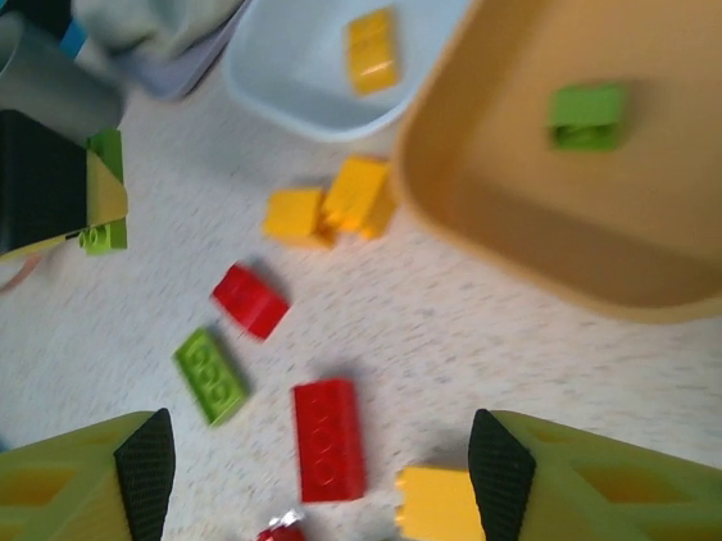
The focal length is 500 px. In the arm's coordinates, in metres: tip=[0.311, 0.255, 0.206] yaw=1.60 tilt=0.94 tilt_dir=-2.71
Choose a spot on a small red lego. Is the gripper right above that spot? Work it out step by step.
Small red lego: at (327, 423)
Spot straight below the gripper: (503, 444)
Error right in the image: about -0.089 m
Error up in the image: about 0.013 m
Image right, in the arm's axes = (cos(yaw), sin(yaw)) = (cos(1.60), sin(1.60)) = (-0.029, 1.000)
Image up, in the arm's axes = (-sin(yaw), cos(yaw)) = (-1.000, -0.029)
Move = error right * image right + error up * image up = -0.089 * (-0.029, 1.000) + 0.013 * (-1.000, -0.029) = (-0.010, -0.089) m
New position = tip + move = (0.311, 0.255) + (-0.010, -0.089) = (0.301, 0.166) m
Distance to move = sqrt((-0.010)^2 + (-0.089)^2) = 0.090 m
Lined up (within 0.02 m)? 0.090 >= 0.02, so no
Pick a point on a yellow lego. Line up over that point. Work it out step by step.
Yellow lego: at (372, 32)
Spot straight below the gripper: (503, 444)
Error right in the image: about -0.045 m
Error up in the image: about 0.269 m
Image right, in the arm's axes = (cos(yaw), sin(yaw)) = (cos(1.60), sin(1.60)) = (-0.029, 1.000)
Image up, in the arm's axes = (-sin(yaw), cos(yaw)) = (-1.000, -0.029)
Move = error right * image right + error up * image up = -0.045 * (-0.029, 1.000) + 0.269 * (-1.000, -0.029) = (-0.268, -0.053) m
New position = tip + move = (0.311, 0.255) + (-0.268, -0.053) = (0.043, 0.202) m
Distance to move = sqrt((-0.268)^2 + (-0.053)^2) = 0.273 m
Lined up already (within 0.02 m)? 0.273 >= 0.02, so no
